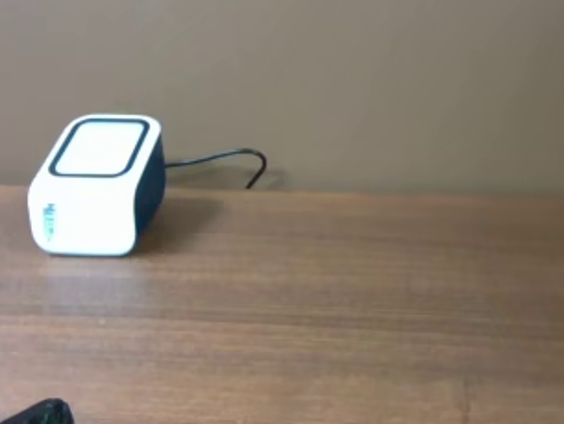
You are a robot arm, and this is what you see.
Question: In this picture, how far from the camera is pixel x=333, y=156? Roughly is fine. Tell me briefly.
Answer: Along the camera's viewing axis, pixel x=333, y=156 is 63 centimetres out.

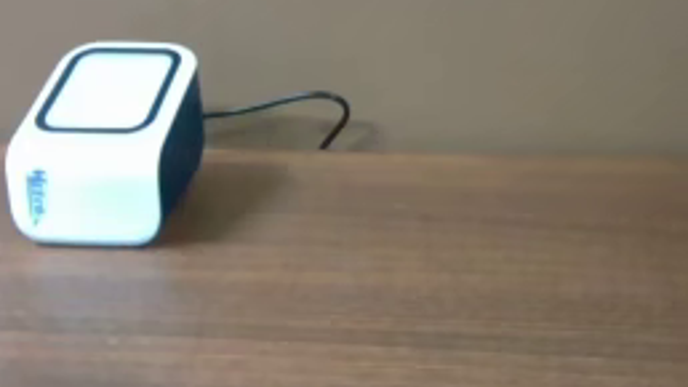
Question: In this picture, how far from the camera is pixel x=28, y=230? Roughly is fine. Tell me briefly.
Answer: Along the camera's viewing axis, pixel x=28, y=230 is 54 centimetres out.

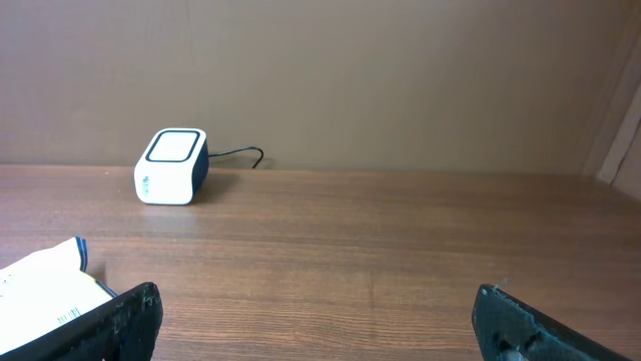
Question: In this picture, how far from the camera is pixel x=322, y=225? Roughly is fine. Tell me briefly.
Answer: Along the camera's viewing axis, pixel x=322, y=225 is 46 centimetres out.

